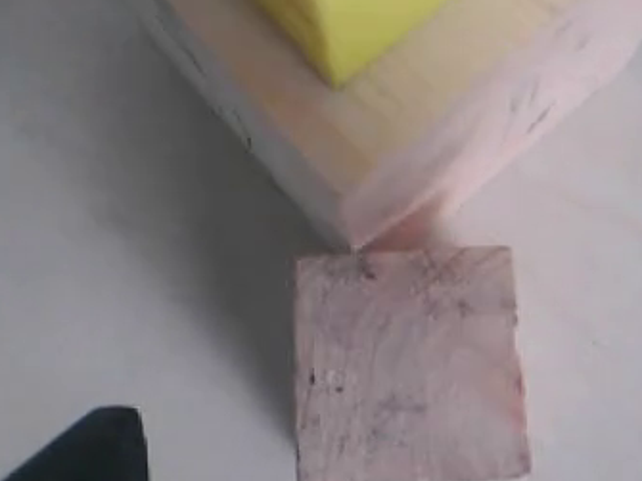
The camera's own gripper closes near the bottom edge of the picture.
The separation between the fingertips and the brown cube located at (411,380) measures 0.037m.
